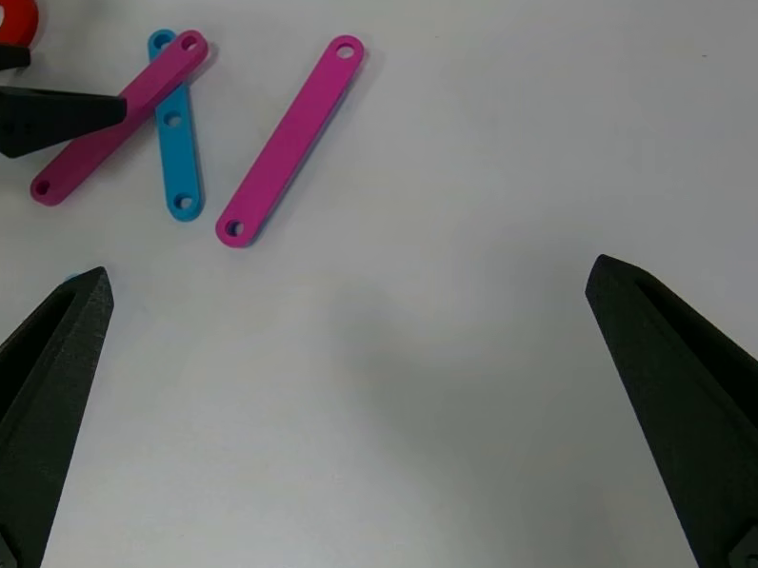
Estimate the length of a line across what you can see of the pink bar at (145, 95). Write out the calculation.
Real span: about 12.8 cm
Opposite edges: (38, 201), (203, 38)
Span in pixels = sqrt((203 - 38)^2 + (201 - 38)^2) = 232 px
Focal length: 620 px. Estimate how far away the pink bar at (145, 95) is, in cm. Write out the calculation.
Depth = focal length * real span / span in pixels = 620 * 12.8 / 232 = 34.2 cm
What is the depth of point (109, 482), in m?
0.298
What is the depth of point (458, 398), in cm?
28.4
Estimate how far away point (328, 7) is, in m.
0.349
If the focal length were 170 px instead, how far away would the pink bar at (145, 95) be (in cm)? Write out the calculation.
Depth = focal length * real span / span in pixels = 170 * 12.8 / 232 = 9.4 cm
